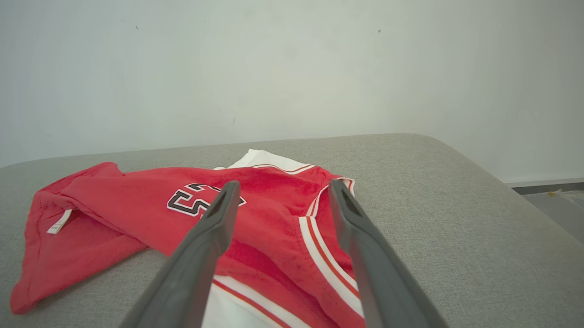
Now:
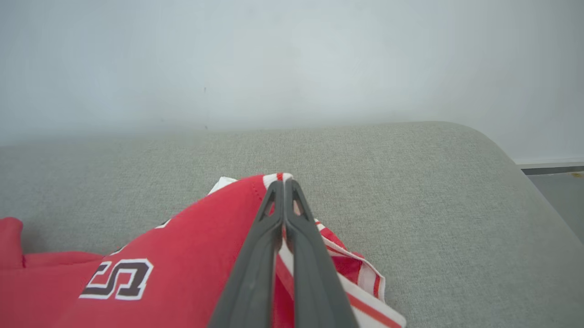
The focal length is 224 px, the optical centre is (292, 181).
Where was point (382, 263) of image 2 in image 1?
[354, 182]
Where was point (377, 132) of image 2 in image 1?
[354, 136]
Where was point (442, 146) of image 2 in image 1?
[399, 140]
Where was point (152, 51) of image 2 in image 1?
[202, 95]
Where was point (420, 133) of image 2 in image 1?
[384, 136]
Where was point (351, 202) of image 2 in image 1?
[335, 161]
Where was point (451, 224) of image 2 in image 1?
[401, 169]
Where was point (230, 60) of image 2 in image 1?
[253, 101]
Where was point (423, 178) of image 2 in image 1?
[383, 151]
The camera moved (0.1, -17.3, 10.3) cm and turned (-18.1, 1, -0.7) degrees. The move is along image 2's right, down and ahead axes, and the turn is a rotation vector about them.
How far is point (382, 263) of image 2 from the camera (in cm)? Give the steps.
Same point in image 1: (354, 182)
Lens distortion: small
Without the rotation = (354, 182) rotated by (18.1, -1, 0.7) degrees = (353, 110)
Disparity in y = 110 - 263 = -153 px
Pixels from centre = 110 - 181 = -71 px
Depth = (focal length * move down - pixels from centre * move ahead) / disparity = (224 * (-17.3) - (-71) * 10.3) / (-153) = (-3875.2 - (-731.3)) / (-153) = -3143.9 / (-153) = 20.5 cm
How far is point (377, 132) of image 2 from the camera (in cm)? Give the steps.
Same point in image 1: (354, 136)
Lens distortion: small
Without the rotation = (354, 136) rotated by (18.1, -1, 0.7) degrees = (358, 56)
Disparity in y = 56 - 132 = -76 px
Pixels from centre = 56 - 181 = -125 px
Depth = (focal length * move down - pixels from centre * move ahead) / disparity = (224 * (-17.3) - (-125) * 10.3) / (-76) = (-3875.2 - (-1287.5)) / (-76) = -2587.7 / (-76) = 34.0 cm
